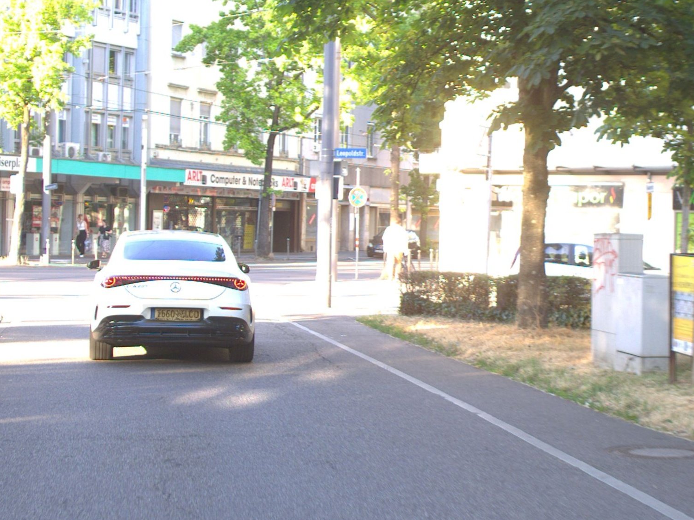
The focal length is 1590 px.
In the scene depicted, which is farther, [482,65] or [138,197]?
[138,197]

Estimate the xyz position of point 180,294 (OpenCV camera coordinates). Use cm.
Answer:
(-172, 35, 1648)

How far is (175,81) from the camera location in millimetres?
73056

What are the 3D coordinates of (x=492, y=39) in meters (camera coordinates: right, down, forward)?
(2.00, -3.02, 21.81)

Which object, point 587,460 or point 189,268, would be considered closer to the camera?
point 587,460

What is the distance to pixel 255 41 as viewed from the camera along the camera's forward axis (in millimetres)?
71246

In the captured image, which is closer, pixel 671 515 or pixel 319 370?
pixel 671 515

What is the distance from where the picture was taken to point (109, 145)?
70093mm

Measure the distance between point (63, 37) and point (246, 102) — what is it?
15.6 m

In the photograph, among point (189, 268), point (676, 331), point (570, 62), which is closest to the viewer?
point (676, 331)

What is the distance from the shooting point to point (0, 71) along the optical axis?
5609 cm

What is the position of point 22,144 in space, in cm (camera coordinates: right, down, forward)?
(-1299, -460, 6368)

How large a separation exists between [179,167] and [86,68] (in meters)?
11.6

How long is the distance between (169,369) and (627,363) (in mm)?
4708

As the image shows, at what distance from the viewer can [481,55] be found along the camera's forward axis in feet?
71.0

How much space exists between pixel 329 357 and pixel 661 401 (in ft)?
19.3

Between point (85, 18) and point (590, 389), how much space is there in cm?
4544

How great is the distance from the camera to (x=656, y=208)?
41686 mm

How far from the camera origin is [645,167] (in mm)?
40668

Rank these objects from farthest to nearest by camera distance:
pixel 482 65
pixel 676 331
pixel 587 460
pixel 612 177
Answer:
1. pixel 612 177
2. pixel 482 65
3. pixel 676 331
4. pixel 587 460

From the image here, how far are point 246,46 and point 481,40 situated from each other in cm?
5151

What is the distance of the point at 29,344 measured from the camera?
19.2 metres

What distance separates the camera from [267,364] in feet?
57.5
